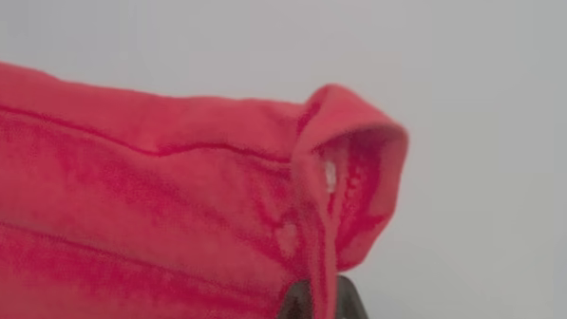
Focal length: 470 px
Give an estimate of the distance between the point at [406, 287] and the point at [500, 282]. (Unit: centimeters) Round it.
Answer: 10 centimeters
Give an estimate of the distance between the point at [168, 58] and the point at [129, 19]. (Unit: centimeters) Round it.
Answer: 4 centimeters
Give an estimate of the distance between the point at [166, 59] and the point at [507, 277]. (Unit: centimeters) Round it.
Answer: 38 centimeters
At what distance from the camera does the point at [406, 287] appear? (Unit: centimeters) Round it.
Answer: 49 centimeters
